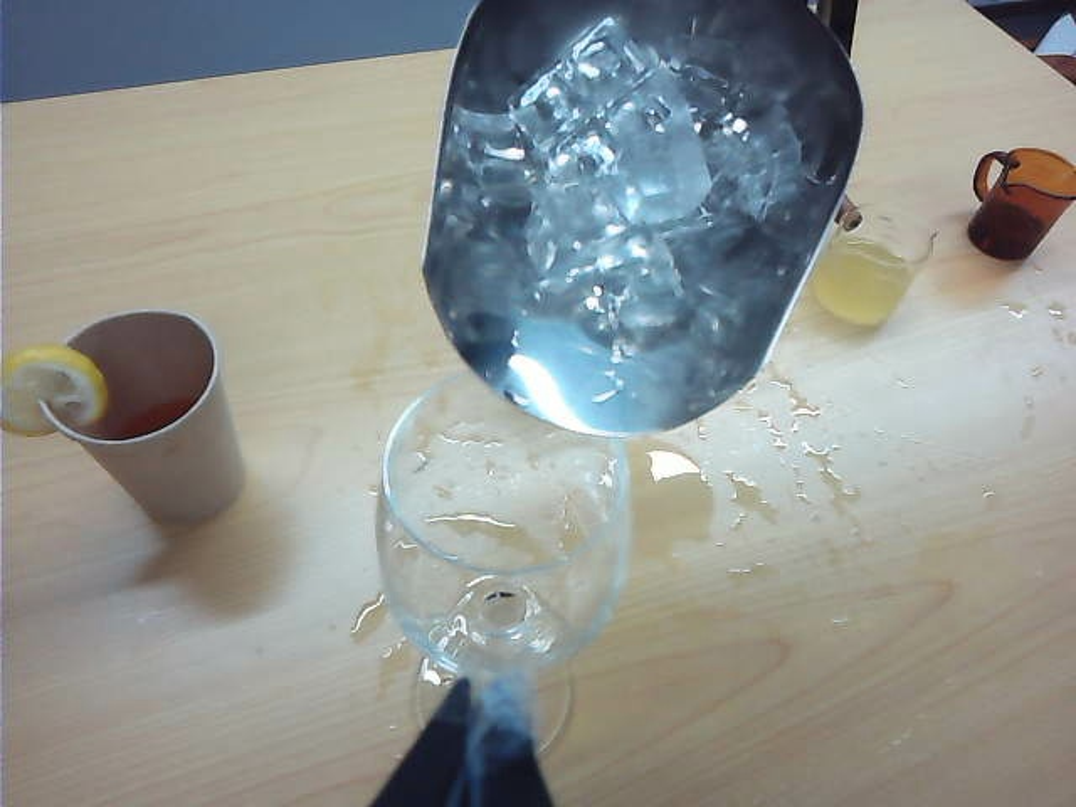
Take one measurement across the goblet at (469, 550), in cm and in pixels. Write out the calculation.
Real size ≈ 13.1 cm
Edges: (378, 526), (618, 591)
Size in pixels = √((618 − 378)² + (591 − 526)²) = 249 px
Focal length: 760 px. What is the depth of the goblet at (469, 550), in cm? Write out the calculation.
Distance from the camera = focal length × real size / size in pixels = 760 × 13.1 / 249 = 40.0 cm
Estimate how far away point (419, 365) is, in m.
0.472
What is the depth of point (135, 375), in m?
0.372
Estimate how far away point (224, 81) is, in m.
0.632
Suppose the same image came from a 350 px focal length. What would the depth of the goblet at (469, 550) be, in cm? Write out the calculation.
Distance from the camera = focal length × real size / size in pixels = 350 × 13.1 / 249 = 18.4 cm
